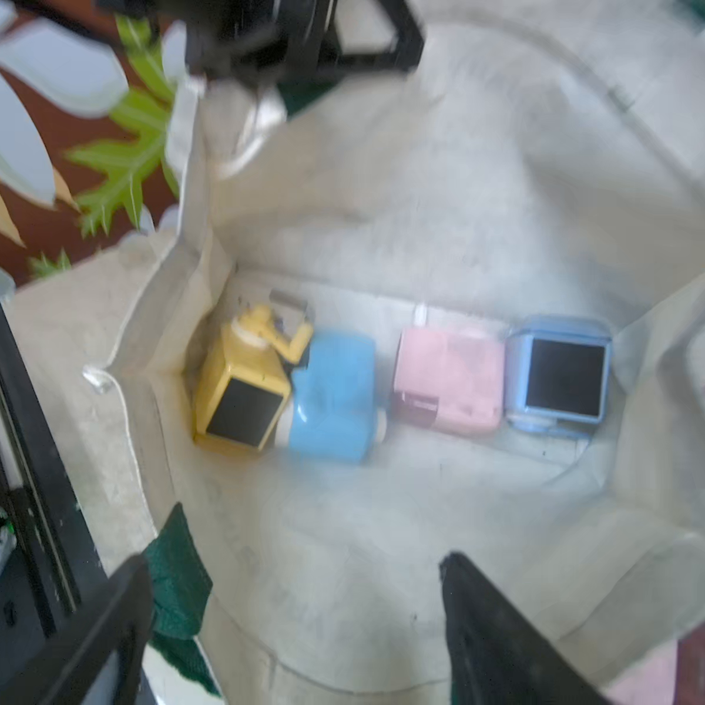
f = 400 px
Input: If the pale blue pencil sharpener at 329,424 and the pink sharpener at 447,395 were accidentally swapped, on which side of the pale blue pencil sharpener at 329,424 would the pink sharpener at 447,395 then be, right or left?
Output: left
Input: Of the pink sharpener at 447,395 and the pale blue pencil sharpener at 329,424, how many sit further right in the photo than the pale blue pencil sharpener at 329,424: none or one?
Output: one
